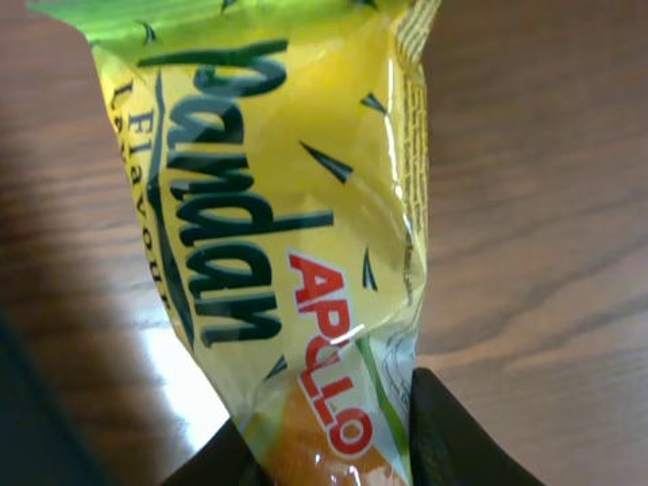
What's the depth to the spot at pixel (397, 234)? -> Maybe 75 mm.
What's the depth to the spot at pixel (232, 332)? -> Maybe 71 mm.
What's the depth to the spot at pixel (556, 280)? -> Maybe 175 mm.
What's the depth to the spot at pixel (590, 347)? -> Maybe 182 mm.
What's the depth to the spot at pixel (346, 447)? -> Maybe 71 mm.
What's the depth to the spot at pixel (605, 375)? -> Maybe 185 mm.
